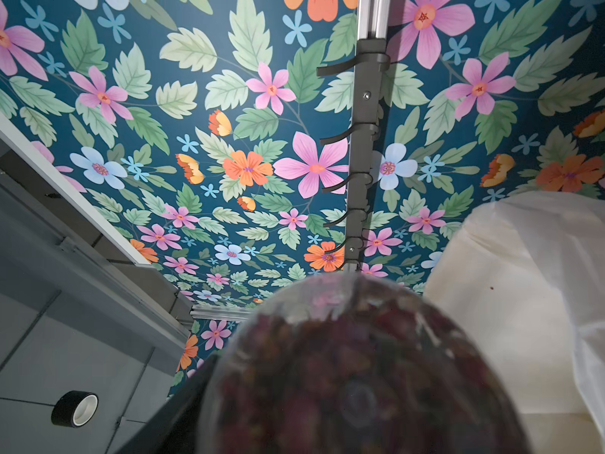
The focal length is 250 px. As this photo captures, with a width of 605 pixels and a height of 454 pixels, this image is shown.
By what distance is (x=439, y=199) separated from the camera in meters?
0.441

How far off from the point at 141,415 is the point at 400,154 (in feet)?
15.440

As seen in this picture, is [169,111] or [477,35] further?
[169,111]

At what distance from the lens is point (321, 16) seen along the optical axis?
0.889 feet

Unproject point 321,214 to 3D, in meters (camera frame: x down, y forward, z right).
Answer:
(-0.024, 0.498, 0.039)

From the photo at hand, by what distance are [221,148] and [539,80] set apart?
43.4 cm

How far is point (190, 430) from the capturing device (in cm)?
7.7

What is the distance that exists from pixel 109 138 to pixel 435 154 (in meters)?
0.527

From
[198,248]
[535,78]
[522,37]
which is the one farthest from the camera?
[198,248]

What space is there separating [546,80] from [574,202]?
0.765ft

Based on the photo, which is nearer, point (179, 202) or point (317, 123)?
point (317, 123)

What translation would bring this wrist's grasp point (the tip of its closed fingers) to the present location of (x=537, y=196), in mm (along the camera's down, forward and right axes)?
(-68, 73, 158)

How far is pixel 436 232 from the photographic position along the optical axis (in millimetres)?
504

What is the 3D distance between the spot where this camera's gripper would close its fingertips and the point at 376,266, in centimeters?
55.2

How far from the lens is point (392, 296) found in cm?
10.0

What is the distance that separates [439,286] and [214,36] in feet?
1.252

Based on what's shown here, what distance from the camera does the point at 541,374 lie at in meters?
0.279

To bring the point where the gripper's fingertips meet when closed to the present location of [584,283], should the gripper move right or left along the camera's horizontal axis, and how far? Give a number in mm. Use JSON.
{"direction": "right", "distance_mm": 123}

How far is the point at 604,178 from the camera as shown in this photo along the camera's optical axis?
0.362 metres

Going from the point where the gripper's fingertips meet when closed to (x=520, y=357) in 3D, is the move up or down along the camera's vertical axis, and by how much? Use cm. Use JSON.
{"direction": "down", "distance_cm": 9.2}

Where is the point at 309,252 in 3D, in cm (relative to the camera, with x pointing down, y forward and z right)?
(5.4, 59.9, 1.8)

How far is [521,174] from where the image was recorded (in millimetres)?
381

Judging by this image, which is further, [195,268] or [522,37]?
[195,268]

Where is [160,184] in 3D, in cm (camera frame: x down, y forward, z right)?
(-7.8, 50.0, -27.5)

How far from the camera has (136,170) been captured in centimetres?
47.6

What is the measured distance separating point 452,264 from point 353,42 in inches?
9.98

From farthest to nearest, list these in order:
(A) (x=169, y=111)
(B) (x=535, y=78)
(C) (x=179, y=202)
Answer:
(C) (x=179, y=202) → (A) (x=169, y=111) → (B) (x=535, y=78)
